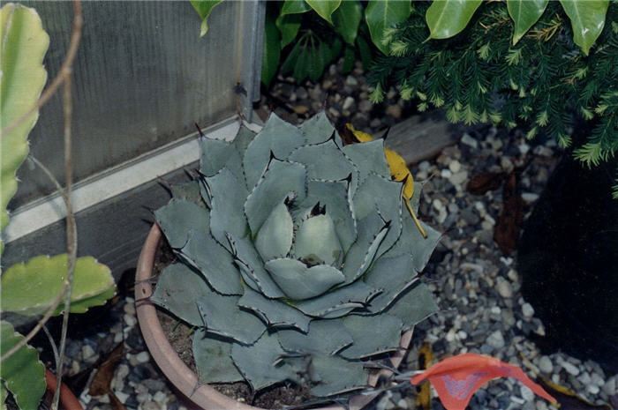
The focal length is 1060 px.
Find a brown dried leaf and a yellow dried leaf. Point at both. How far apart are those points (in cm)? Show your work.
Brown dried leaf: pixel (509, 217), depth ~ 167.1 cm
Yellow dried leaf: pixel (395, 172), depth ~ 138.7 cm
Gap across the image ~ 21.3 cm
Depth gap = 167.1 - 138.7 = 28.4 cm
Distance = sqrt(gap across the image**2 + depth gap**2) = sqrt(21.3**2 + 28.4**2) = 35.5 cm
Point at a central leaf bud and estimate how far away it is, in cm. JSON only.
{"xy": [318, 239], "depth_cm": 117.8}
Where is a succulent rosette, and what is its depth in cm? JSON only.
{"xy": [294, 258], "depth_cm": 117.2}
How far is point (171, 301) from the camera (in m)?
1.228
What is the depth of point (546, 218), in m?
1.547
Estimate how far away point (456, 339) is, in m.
1.569
